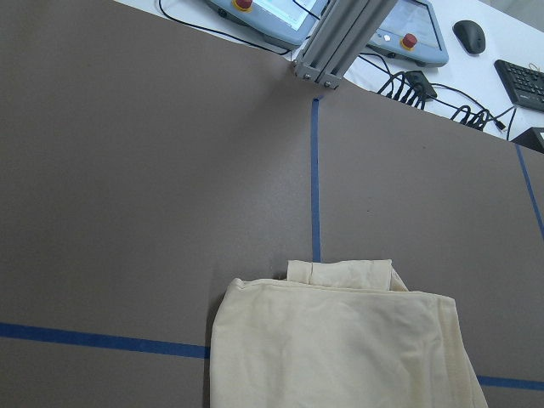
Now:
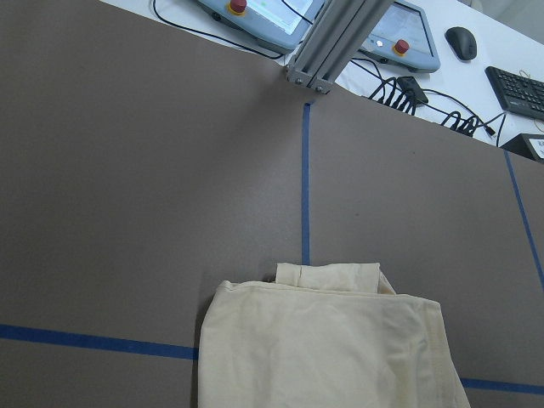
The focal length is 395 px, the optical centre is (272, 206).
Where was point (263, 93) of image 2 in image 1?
[270, 88]
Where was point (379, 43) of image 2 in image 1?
[386, 38]
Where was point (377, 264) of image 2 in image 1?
[389, 261]
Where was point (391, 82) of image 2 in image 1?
[399, 77]
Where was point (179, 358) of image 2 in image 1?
[191, 357]
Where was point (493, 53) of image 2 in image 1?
[502, 47]
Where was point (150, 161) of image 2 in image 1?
[158, 159]
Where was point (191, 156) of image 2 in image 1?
[200, 153]
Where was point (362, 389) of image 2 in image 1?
[376, 388]
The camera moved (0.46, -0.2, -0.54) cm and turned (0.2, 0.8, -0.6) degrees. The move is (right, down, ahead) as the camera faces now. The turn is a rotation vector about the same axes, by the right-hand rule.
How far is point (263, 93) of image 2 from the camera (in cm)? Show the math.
Match in image 1: (270, 88)
Lens distortion: small
Without the rotation = (270, 88) rotated by (-0.2, -0.8, 0.6) degrees = (266, 89)
Shift in y = 89 − 93 = -4 px, too small to triangulate
Depth by eye ≈ 52.6 cm
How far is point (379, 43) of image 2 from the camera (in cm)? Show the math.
Match in image 1: (386, 38)
Lens distortion: small
Without the rotation = (386, 38) rotated by (-0.2, -0.8, 0.6) degrees = (382, 41)
Shift in x = 382 − 379 = 3 px, too small to triangulate
Depth by eye ≈ 84.1 cm
